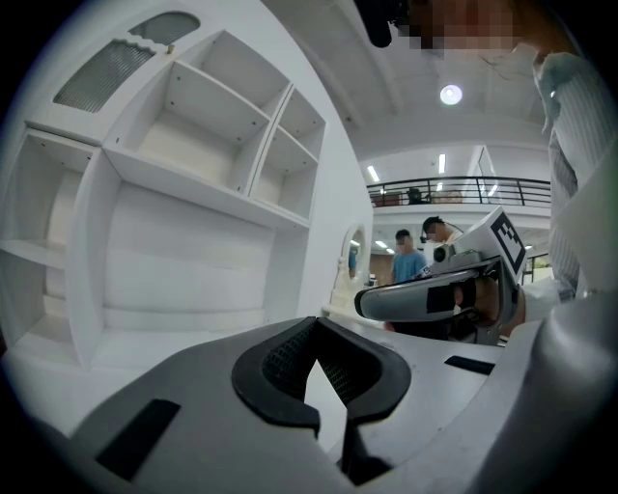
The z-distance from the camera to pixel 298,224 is 56.4 cm.
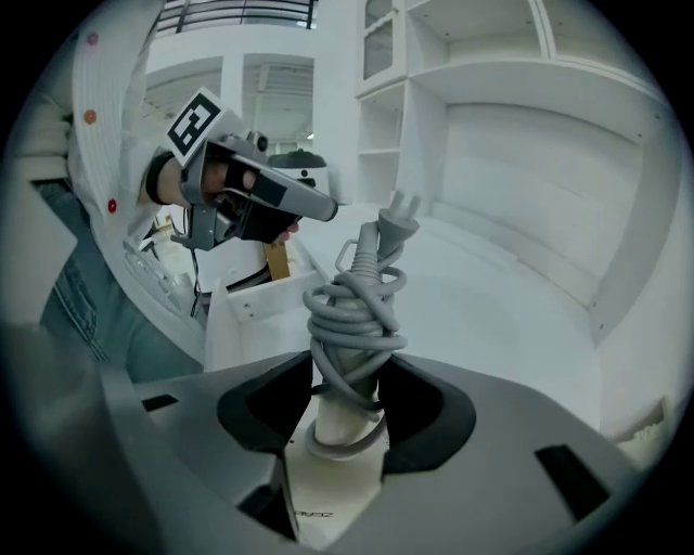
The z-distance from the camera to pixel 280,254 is 92.3 cm.
